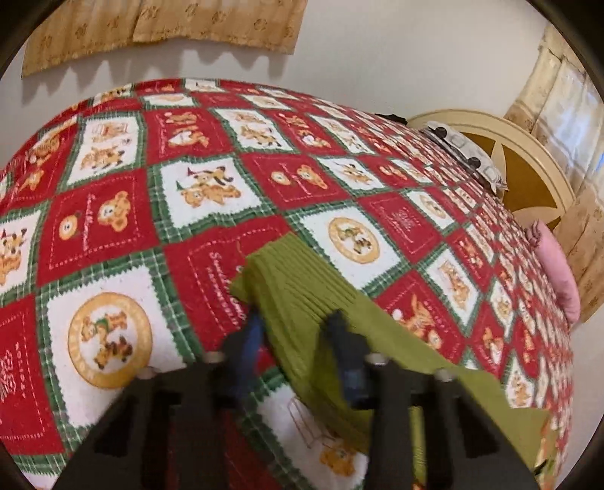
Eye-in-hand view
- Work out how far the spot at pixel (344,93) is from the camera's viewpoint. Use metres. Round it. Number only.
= 1.40
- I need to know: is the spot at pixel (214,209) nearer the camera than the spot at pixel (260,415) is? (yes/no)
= no
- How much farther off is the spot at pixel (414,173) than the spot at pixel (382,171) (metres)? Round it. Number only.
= 0.06
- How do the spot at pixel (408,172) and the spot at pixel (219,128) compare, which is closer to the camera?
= spot at pixel (219,128)
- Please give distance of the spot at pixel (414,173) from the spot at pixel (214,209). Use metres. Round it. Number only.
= 0.37
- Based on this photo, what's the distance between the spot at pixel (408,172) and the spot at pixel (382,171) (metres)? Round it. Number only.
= 0.09
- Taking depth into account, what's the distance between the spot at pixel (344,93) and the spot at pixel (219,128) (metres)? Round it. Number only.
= 1.66
